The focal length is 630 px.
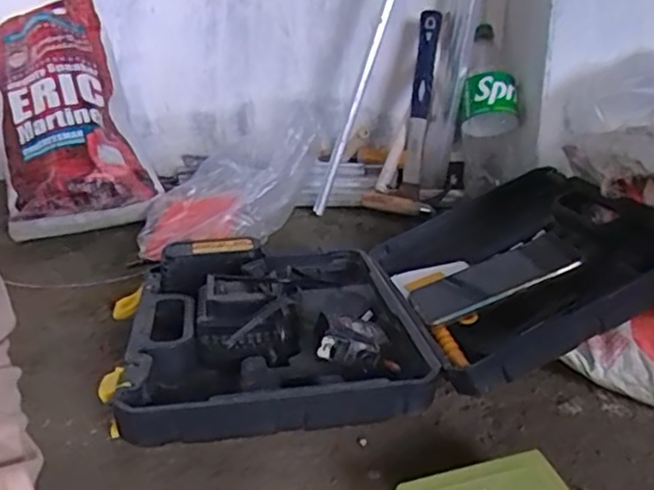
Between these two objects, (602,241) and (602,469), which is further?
(602,241)

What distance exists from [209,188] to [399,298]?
41.2cm

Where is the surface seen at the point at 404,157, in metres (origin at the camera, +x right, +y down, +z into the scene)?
(0.133, -0.149, 1.070)

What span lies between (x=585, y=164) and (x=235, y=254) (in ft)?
1.311

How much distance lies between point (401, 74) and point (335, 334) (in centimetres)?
72.2

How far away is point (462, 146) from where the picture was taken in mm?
1107

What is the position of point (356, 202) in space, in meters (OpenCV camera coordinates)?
(0.050, -0.073, 1.065)

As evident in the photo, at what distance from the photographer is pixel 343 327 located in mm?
581

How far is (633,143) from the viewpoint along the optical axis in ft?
1.945

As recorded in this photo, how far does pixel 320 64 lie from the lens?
44.80 inches

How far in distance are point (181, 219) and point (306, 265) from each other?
249mm

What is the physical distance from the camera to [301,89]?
3.771ft

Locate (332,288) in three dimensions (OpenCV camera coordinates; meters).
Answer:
(0.007, 0.050, 0.723)

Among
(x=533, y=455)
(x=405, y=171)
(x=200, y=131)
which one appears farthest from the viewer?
(x=200, y=131)

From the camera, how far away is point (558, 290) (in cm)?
59.6

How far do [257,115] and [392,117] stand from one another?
25.4 centimetres

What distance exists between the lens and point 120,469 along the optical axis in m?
0.518

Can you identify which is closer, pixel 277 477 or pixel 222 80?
pixel 277 477

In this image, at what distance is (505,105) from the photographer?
106.6 cm

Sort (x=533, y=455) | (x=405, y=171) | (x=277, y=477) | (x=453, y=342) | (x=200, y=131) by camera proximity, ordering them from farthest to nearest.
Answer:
1. (x=200, y=131)
2. (x=405, y=171)
3. (x=453, y=342)
4. (x=277, y=477)
5. (x=533, y=455)

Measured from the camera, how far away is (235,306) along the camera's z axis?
0.607 metres

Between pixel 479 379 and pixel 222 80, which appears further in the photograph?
pixel 222 80

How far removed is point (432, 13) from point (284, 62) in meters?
0.275
